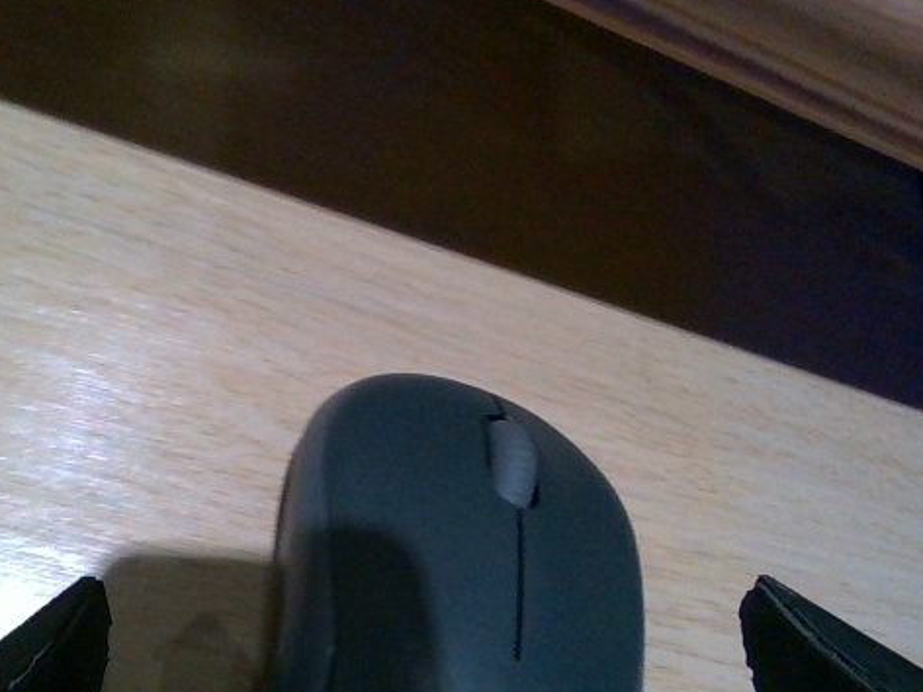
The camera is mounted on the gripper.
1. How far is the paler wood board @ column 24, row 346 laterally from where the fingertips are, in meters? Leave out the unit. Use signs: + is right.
-0.062
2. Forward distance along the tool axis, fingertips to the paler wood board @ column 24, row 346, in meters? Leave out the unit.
0.041
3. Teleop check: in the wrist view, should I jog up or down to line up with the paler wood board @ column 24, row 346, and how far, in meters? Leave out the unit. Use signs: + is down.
-0.019
